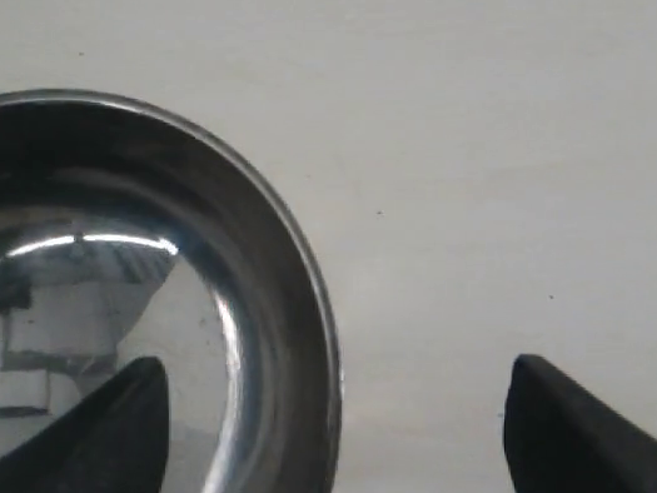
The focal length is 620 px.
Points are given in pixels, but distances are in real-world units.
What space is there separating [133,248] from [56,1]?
13.1 cm

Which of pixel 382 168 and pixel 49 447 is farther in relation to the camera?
pixel 382 168

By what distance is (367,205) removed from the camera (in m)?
0.203

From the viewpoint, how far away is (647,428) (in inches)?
6.88

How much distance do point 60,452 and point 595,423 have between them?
0.074m

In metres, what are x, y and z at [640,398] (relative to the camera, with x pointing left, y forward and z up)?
(-0.089, 0.177, -0.044)

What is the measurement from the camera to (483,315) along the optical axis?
0.618 feet

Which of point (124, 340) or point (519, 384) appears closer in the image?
point (519, 384)

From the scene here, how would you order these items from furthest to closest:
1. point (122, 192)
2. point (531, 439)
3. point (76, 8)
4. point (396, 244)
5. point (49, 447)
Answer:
point (76, 8)
point (396, 244)
point (122, 192)
point (531, 439)
point (49, 447)

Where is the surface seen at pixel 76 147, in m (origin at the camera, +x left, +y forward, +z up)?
(0.061, 0.151, 0.024)

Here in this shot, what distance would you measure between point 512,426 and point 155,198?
0.326 ft

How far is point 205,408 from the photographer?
0.180 meters

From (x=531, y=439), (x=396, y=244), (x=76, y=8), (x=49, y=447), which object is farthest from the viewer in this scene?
(x=76, y=8)

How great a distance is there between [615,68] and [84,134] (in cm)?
17.2

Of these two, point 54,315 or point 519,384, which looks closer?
point 519,384

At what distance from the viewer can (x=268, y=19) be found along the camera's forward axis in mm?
228

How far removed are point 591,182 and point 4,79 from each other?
0.209 m

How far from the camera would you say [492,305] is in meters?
0.189

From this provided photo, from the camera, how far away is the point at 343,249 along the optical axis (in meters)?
0.199

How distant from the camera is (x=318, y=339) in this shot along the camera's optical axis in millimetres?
127

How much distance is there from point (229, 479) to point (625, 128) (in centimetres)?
16.6

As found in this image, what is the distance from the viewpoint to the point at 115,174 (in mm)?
155

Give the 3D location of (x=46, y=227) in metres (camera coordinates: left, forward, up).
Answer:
(0.072, 0.162, 0.005)
